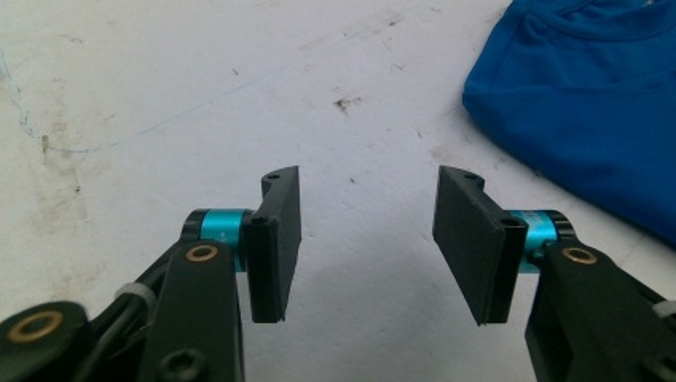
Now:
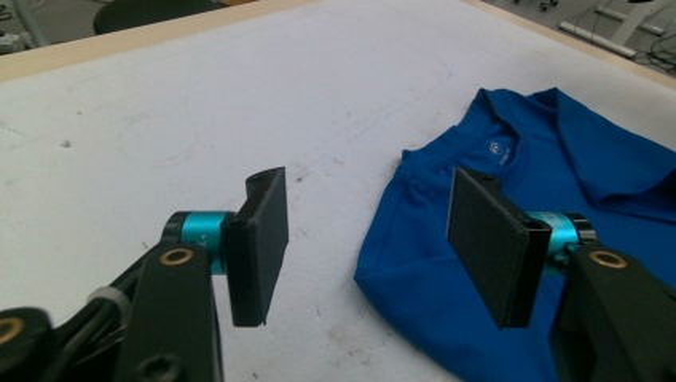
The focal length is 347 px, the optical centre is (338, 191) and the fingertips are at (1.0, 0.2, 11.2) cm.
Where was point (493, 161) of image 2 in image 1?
[633, 4]
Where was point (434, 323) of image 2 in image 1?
[560, 144]
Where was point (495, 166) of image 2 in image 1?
[635, 7]
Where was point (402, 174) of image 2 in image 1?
[516, 9]
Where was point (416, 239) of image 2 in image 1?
[533, 74]
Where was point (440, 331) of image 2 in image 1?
[568, 152]
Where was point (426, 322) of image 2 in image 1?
[550, 142]
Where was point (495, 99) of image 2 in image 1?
out of view
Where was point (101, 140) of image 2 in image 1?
out of view
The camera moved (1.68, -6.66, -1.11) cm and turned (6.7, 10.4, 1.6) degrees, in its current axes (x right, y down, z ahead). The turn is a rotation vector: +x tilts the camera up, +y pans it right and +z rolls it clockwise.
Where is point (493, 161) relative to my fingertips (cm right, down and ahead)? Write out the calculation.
Same point in image 1: (633, 4)
Lens distortion: small
With the camera's turn undone = (633, 4) rotated by (-6.7, -10.4, -1.6) degrees = (523, 66)
Shift in y = 66 - 161 = -95 px
Pixels from centre = 66 - 191 = -125 px
Depth = (focal length × move down - pixels from centre × move ahead) / shift = (347 × (-6.66) - (-125) × (-1.11)) / (-95) = (-2311.02 - 138.75) / (-95) = -2449.77 / (-95) = 25.8 cm
Right of the camera = (x - centre x) × depth / focal length = (493 - 338) × 25.8 / 347 = 11.5 cm
Down from the camera = (y - centre y) × depth / focal length = (161 - 191) × 25.8 / 347 = -2.2 cm
From the fingertips = (right, down, depth) - fingertips = (11.5, -2.2, 25.8) - (1.0, 0.2, 11.2) = (10.5, -2.4, 14.6) cm
Between the fingers? no
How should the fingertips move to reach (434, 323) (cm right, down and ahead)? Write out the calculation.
Same point in image 1: (560, 144)
Lens distortion: small
With the camera's turn undone = (560, 144) rotated by (-6.7, -10.4, -1.6) degrees = (477, 183)
Shift in y = 183 - 323 = -140 px
Pixels from centre = 183 - 191 = -8 px
Depth = (focal length × move down - pixels from centre × move ahead) / shift = (347 × (-6.66) - (-8) × (-1.11)) / (-140) = (-2311.02 - 8.88) / (-140) = -2319.9 / (-140) = 16.6 cm
Right of the camera = (x - centre x) × depth / focal length = (434 - 338) × 16.6 / 347 = 4.6 cm
Down from the camera = (y - centre y) × depth / focal length = (323 - 191) × 16.6 / 347 = 6.3 cm
From the fingertips = (right, down, depth) - fingertips = (4.6, 6.3, 16.6) - (1.0, 0.2, 11.2) = (3.6, 6.1, 5.4) cm
Between the fingers? no
